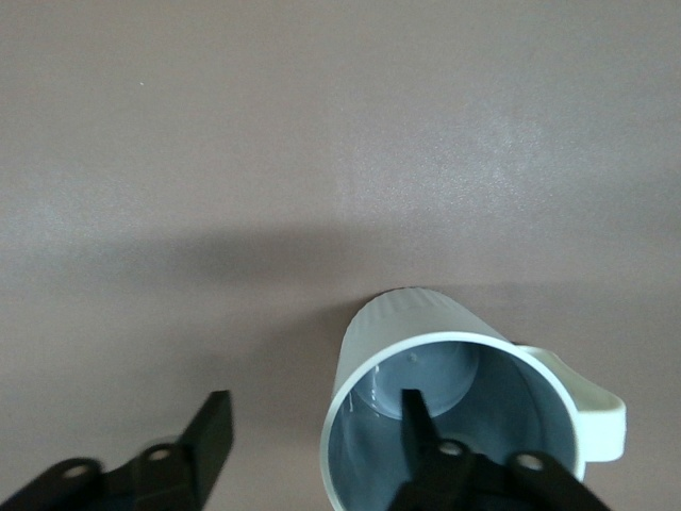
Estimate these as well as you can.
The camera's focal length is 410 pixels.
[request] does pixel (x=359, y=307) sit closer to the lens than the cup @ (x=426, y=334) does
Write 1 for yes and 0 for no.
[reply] 0
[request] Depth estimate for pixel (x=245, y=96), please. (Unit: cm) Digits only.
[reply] 21.0
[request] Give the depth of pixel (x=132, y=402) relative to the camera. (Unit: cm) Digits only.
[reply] 23.1
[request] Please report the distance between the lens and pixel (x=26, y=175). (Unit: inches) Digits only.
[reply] 8.6
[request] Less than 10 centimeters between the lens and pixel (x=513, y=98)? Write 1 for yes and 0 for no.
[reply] 0
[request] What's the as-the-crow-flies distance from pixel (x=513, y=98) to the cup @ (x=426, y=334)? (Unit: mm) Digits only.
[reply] 140
